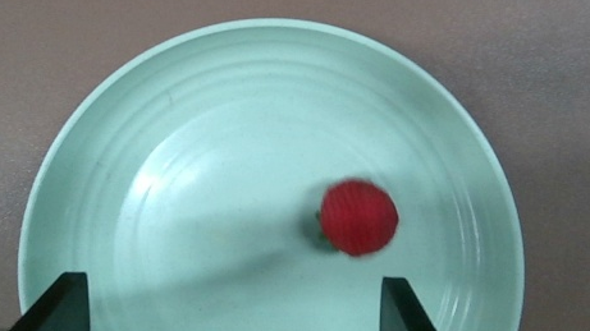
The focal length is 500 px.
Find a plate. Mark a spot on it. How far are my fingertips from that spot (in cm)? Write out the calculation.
Where the fingertips would meet: pixel (235, 304), depth ≈ 16.4 cm
Plate: pixel (174, 125), depth ≈ 21.4 cm
Ahead = object depth - fingertip depth = 21.4 - 16.4 = 5.0 cm
Right of the fingertips ≈ -2.9 cm
Down from the fingertips ≈ -5.8 cm
Straight-line distance = √(ahead² + right² + down²) = √(5.0² + (-2.9)² + (-5.8)²) = 8.2 cm
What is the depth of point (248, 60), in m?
0.207
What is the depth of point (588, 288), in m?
0.217
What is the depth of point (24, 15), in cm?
22.4
